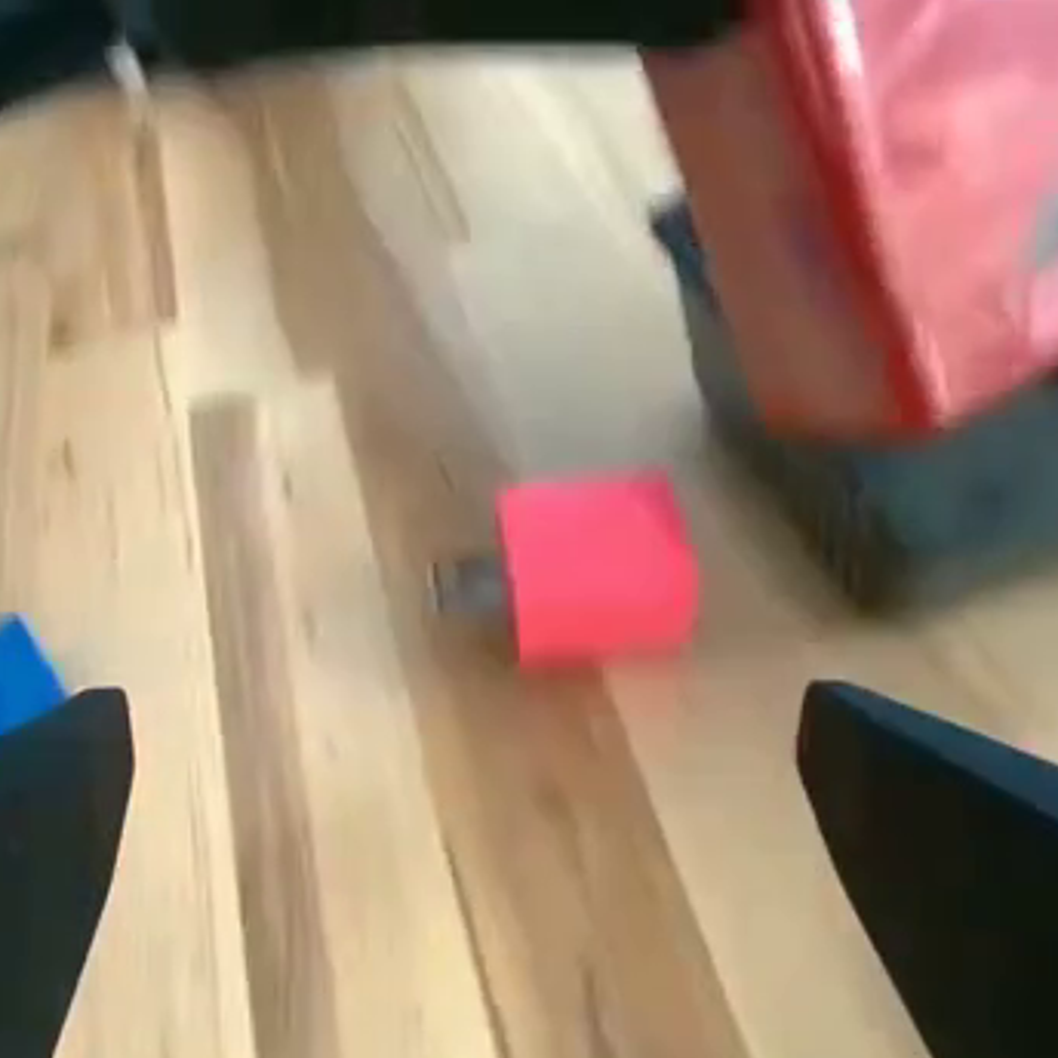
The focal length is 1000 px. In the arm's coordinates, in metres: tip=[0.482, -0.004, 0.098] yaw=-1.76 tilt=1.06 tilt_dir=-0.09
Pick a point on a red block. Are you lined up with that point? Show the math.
Red block: at (601, 564)
Going straight down, the gripper lands at: (545, 1000)
Error right in the picture ≈ 0.020 m
Error up in the picture ≈ 0.076 m
Picture right, in the arm's axes = (cos(yaw), sin(yaw)) = (cos(-1.76), sin(-1.76)) = (-0.188, -0.982)
Picture up, in the arm's axes = (-sin(yaw), cos(yaw)) = (0.982, -0.188)
Move = error right · picture right + error up · picture up = 0.020 · (-0.188, -0.982) + 0.076 · (0.982, -0.188) = (0.071, -0.034) m
Goal = tip + move = (0.482, -0.004) + (0.071, -0.034) = (0.553, -0.038) m
Distance to move = √(0.071² + (-0.034)²) = 0.079 m
Lined up (within 0.02 m)? 0.079 ≥ 0.02, so no
